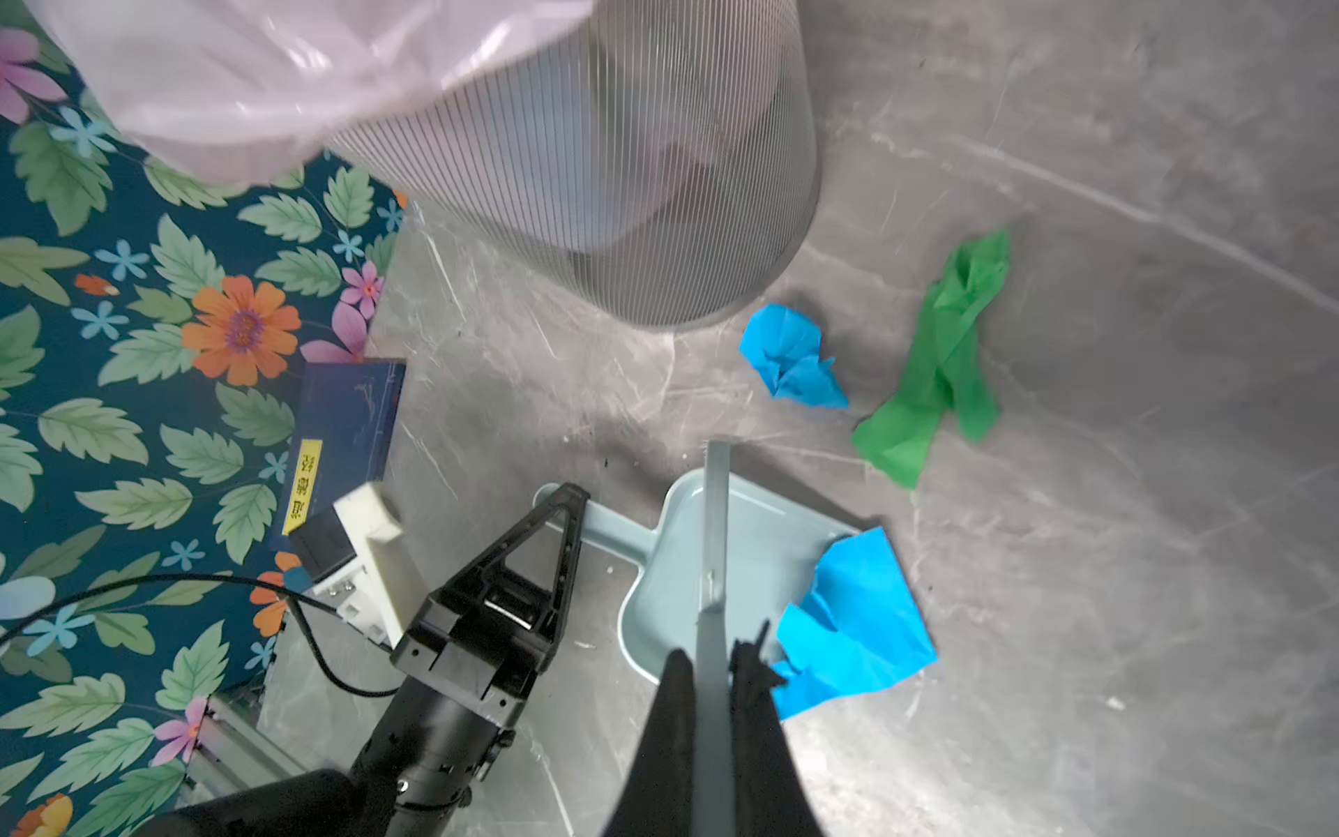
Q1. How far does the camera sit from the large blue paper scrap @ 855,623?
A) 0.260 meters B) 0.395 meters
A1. A)

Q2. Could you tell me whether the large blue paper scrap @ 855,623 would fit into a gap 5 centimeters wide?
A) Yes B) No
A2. B)

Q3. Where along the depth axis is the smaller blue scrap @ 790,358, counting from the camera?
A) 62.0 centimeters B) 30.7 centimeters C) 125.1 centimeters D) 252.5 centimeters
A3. B)

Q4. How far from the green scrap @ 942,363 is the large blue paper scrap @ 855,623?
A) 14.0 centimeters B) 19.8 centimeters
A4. A)

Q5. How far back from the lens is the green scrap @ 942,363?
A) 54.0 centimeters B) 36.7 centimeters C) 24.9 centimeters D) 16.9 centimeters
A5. C)

